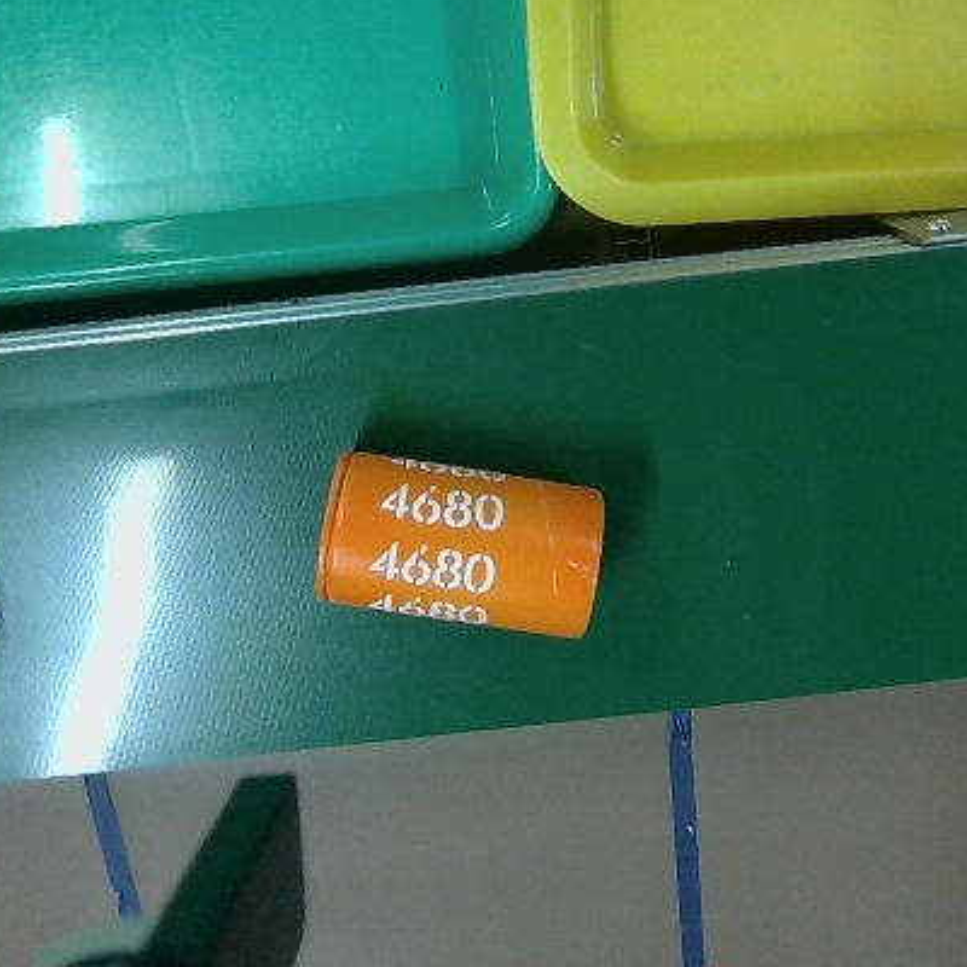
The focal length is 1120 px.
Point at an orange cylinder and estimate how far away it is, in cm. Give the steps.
Pixel: (441, 542)
Edges: (323, 524), (598, 565)
Span in pixels = √((598 − 323)² + (565 − 524)²) = 278 px
Physical span ≈ 8.1 cm
Distance from the camera = focal length × physical span / span in pixels = 1120 × 8.1 / 278 = 32.6 cm
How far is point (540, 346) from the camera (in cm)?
34.1
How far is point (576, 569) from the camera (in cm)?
33.0
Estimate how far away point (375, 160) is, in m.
0.39
